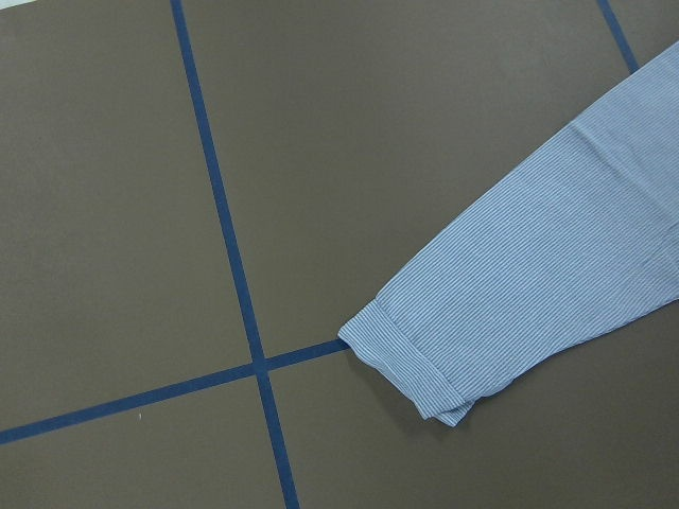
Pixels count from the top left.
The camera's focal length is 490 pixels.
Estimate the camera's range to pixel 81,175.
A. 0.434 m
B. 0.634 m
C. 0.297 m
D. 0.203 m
A
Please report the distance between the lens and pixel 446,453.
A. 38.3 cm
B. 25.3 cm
A
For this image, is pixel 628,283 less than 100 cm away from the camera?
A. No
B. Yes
B
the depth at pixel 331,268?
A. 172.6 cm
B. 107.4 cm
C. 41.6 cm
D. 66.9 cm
C
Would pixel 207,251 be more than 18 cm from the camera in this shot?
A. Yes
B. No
A
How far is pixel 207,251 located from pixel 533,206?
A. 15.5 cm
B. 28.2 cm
B
